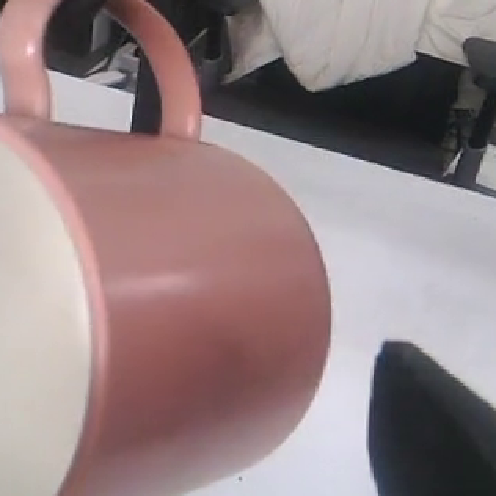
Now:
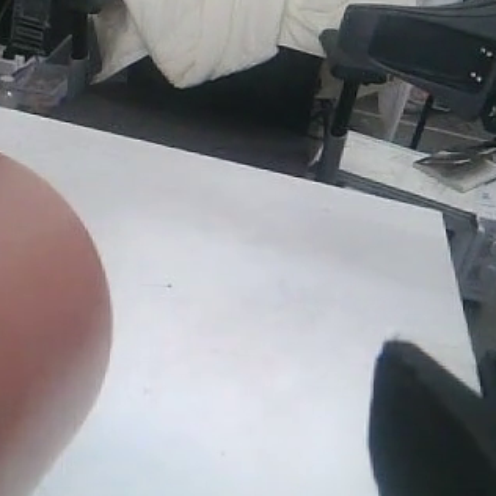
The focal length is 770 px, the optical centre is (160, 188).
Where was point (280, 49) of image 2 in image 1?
[418, 56]
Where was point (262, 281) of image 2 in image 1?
[409, 284]
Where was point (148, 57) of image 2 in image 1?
[281, 59]
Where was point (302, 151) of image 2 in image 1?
[437, 161]
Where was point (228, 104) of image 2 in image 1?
[359, 110]
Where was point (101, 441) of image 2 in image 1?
hidden
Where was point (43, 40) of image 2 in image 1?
hidden
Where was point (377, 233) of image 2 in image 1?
out of view
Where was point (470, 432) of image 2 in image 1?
on the gripper
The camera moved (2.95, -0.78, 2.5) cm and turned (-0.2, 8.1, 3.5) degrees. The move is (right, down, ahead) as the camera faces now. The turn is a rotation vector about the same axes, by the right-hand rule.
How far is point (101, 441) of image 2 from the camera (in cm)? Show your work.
In image 1: hidden, so can't triangulate
Depth ≈ 41.7 cm
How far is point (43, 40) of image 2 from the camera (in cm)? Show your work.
In image 1: hidden, so can't triangulate
Depth ≈ 260.8 cm
